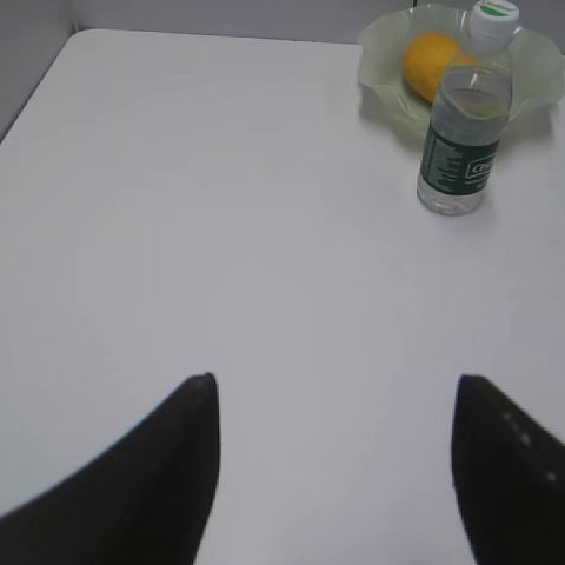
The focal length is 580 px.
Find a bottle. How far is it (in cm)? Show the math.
Pixel: (474, 97)
Edge pixels: (437, 95), (508, 118)
Size in the image = sqrt((508 - 437)**2 + (118 - 95)**2) = 75 px
True size ~ 5.6 cm
Distance from the camera = focal length * true size / size in the image = 580 * 5.6 / 75 = 43.3 cm
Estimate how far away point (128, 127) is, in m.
0.57
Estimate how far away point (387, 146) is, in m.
0.57
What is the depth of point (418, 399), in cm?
38.6
